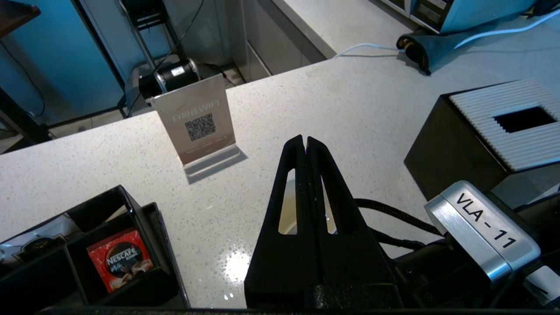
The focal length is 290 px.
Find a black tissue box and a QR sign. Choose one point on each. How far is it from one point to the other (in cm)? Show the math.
Black tissue box: at (503, 127), depth ≈ 35.1 cm
QR sign: at (197, 124), depth ≈ 44.3 cm
Difference in the image plane ≈ 40.8 cm
Depth difference = 44.3 - 35.1 = 9.2 cm
Total distance = √(difference in the image plane² + depth difference²) = √(40.8² + 9.2²) = 41.8 cm
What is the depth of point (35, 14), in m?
1.036
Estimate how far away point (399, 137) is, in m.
0.547
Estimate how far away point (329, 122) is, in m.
0.569
